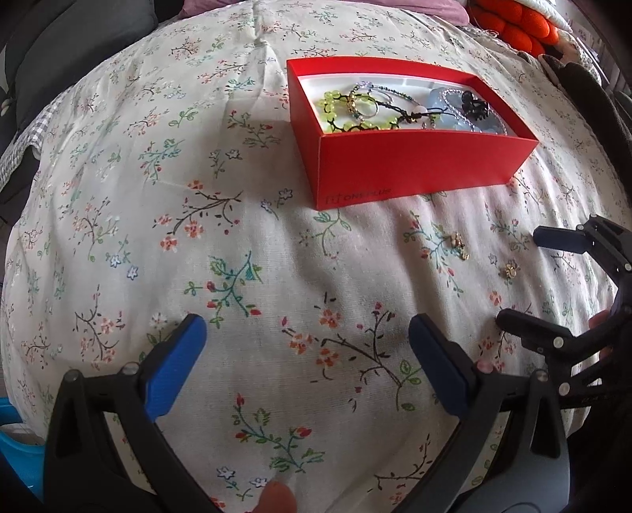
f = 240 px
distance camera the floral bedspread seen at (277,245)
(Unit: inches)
approx. 5.2 in
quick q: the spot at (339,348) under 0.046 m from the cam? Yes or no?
no
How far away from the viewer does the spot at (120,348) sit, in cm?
approx. 10.2 cm
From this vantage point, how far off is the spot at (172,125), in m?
approx. 0.174 m
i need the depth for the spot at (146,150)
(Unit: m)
approx. 0.166 m
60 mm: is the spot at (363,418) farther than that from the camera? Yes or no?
yes
